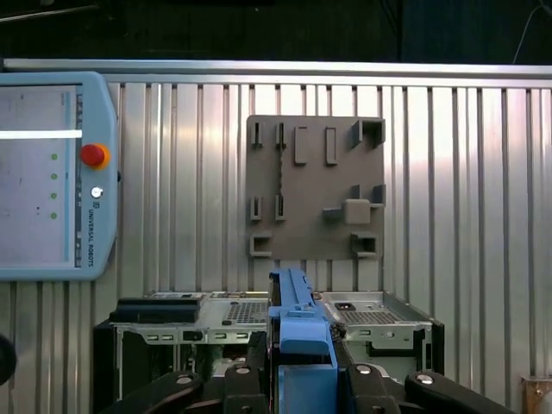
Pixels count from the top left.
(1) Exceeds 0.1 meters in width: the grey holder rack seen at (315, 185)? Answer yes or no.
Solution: yes
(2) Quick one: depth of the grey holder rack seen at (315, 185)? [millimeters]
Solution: 511 millimeters
